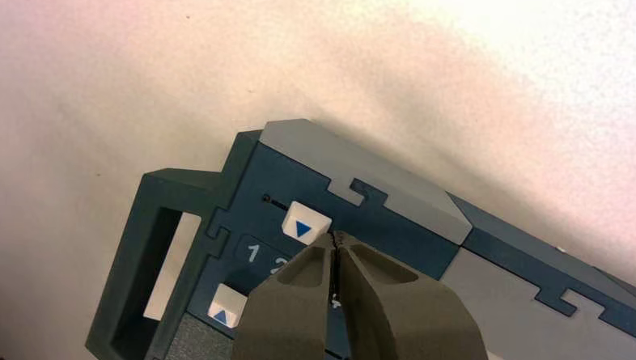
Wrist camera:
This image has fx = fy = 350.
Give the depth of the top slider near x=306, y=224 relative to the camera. 152 mm
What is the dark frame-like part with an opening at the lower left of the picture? It is a handle on the side of the panel.
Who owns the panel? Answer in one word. Unknown
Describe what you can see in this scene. A dark blue and grey panel with a dark handle on its left side lies on a pale surface. It has two white pieces marked with blue triangles, and the numbers 1 and 2 are printed on it. The gripper's fingers reach in from the bottom of the picture, close to the upper white piece.
